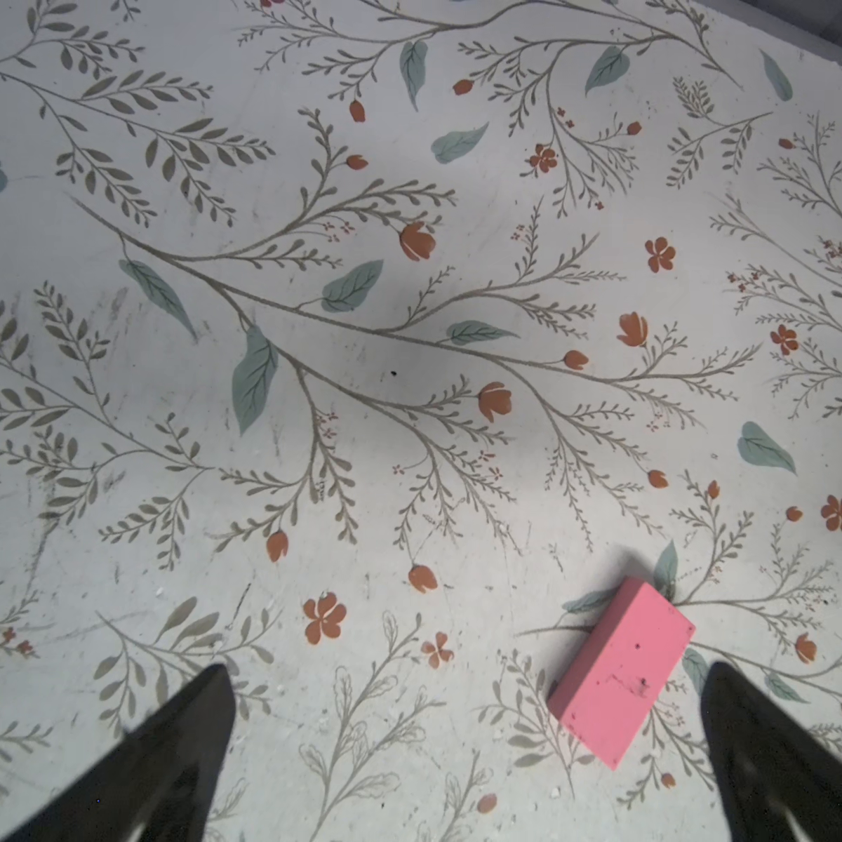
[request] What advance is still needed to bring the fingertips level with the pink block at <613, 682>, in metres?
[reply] about 0.058 m
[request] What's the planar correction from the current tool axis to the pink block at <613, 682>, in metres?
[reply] right 0.058 m / down 0.077 m
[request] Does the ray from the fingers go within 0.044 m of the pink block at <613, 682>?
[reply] no
